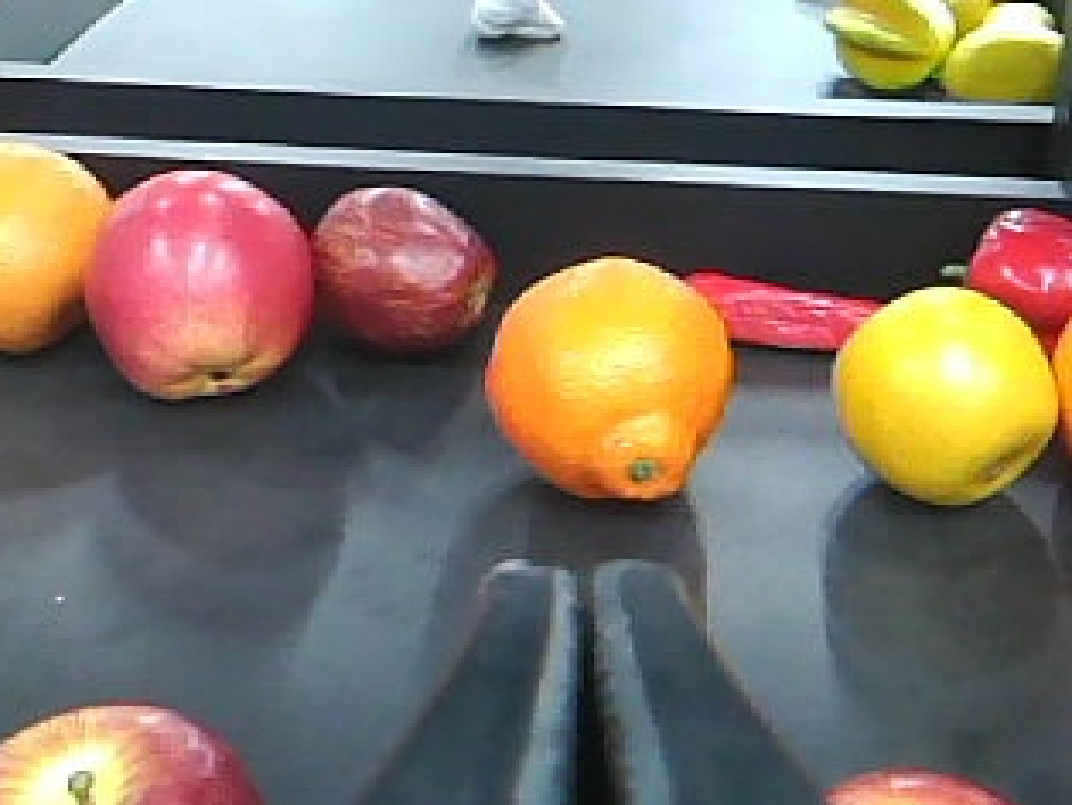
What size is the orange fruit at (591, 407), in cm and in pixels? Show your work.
Actual span ≈ 8.9 cm
Edges: (553, 483), (660, 270)
Span in the image = √((660 - 553)² + (483 - 270)²) = 238 px
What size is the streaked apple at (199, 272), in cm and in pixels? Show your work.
Actual span ≈ 9.3 cm
Edges: (199, 168), (199, 393)
Span in the image = 393 - 168 = 225 px
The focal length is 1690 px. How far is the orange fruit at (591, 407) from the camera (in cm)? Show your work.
Depth = focal length · actual span / span in the image = 1690 · 8.9 / 238 = 63.2 cm
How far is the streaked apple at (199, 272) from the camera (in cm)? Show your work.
Depth = focal length · actual span / span in the image = 1690 · 9.3 / 225 = 69.9 cm
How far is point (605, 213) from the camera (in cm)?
78.6
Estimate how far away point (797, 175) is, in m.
0.79
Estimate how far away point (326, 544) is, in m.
0.62
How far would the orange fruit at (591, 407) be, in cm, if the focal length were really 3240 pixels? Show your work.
Depth = focal length · actual span / span in the image = 3240 · 8.9 / 238 = 121.2 cm
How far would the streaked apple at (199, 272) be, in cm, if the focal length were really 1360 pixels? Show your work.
Depth = focal length · actual span / span in the image = 1360 · 9.3 / 225 = 56.2 cm
